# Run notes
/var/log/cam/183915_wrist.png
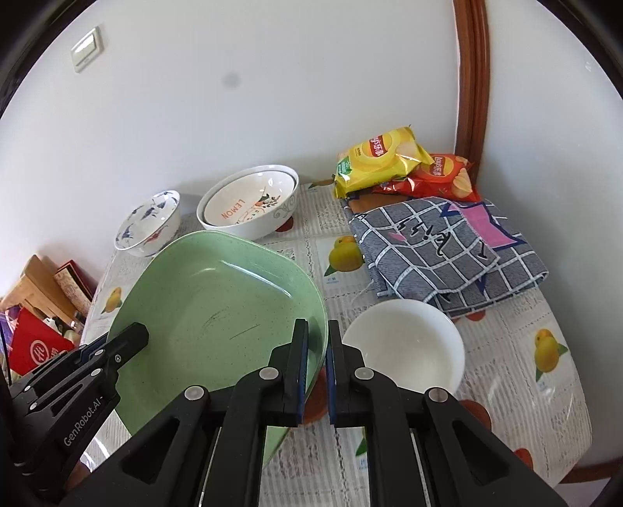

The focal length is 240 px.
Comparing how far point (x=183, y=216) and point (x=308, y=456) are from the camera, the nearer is point (x=308, y=456).
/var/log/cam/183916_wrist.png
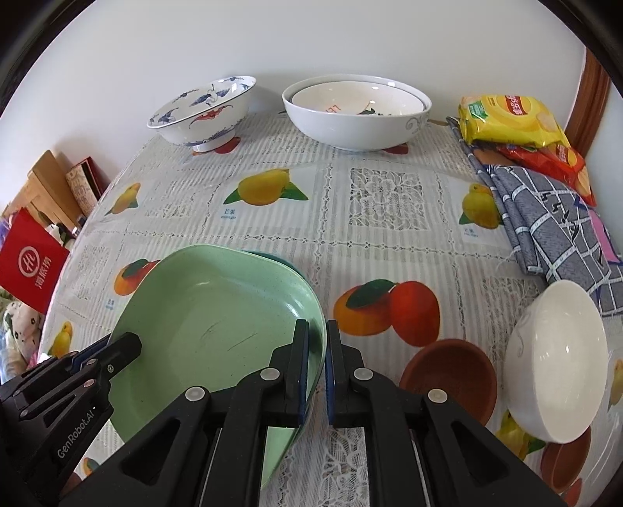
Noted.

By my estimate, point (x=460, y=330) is 15.5 centimeters from the camera.
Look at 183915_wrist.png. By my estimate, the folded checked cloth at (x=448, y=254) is 30.1 centimeters from the camera.
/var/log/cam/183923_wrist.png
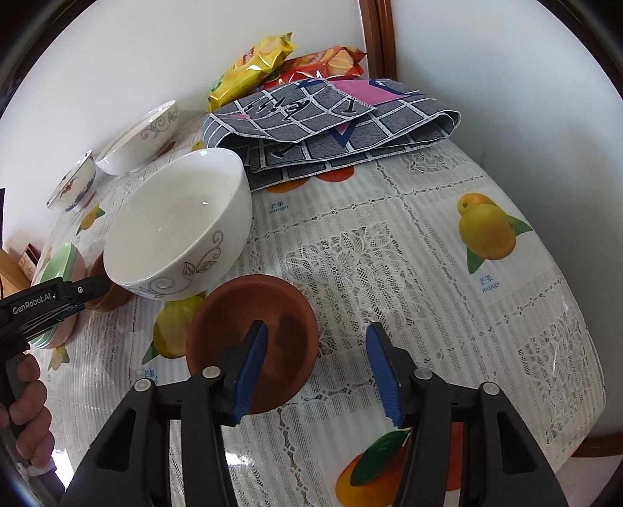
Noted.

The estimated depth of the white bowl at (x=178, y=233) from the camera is 17.2 centimeters.
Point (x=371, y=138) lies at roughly 19.5 centimeters from the camera.
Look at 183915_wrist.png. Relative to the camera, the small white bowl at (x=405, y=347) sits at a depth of 24.3 centimeters.
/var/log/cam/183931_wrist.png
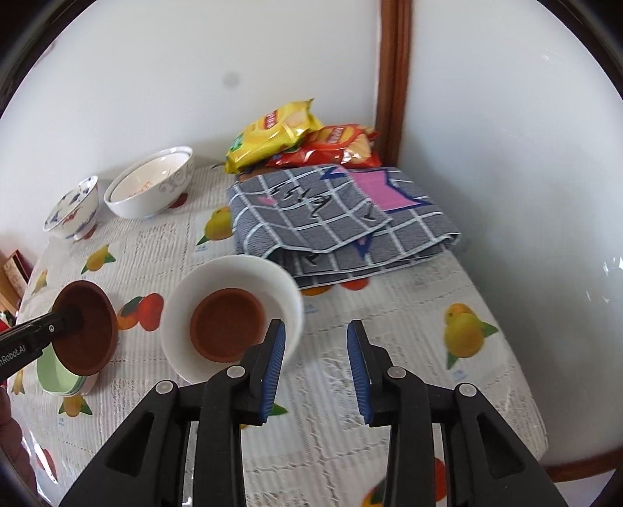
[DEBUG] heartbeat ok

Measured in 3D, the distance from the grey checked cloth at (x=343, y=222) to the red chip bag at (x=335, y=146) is 16.4 centimeters.
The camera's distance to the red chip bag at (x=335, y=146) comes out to 36.4 centimeters.
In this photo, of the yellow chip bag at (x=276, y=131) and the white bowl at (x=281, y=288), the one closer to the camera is the white bowl.
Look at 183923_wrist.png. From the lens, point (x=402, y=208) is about 17.3 centimeters away.
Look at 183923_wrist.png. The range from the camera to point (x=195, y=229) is 17.1 centimeters.
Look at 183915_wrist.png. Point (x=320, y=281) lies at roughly 34.0 centimeters from the camera.
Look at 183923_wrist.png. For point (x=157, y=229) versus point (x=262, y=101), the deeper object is point (x=262, y=101).
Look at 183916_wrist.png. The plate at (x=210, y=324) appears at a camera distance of 14.9 centimeters.
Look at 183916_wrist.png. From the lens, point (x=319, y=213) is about 23.0 centimeters away.
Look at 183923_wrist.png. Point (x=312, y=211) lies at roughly 18.5 centimeters from the camera.
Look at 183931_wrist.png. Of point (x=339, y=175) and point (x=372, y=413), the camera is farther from point (x=339, y=175).
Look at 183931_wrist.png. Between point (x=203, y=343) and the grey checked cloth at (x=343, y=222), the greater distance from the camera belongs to the grey checked cloth at (x=343, y=222).
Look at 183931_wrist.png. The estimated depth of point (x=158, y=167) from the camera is 40.3 centimeters.
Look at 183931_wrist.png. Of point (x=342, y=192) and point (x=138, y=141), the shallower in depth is point (x=342, y=192).
